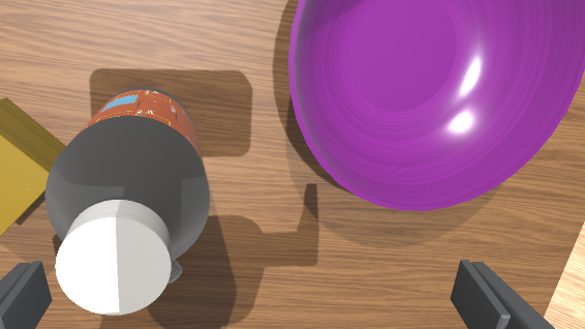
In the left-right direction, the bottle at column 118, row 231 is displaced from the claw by 35 mm left.
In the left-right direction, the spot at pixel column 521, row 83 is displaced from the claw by 171 mm right.
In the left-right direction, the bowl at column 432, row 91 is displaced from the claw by 121 mm right.
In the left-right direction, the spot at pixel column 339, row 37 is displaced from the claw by 54 mm right.
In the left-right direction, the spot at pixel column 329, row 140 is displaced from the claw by 47 mm right.
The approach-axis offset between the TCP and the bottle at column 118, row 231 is 6 mm.
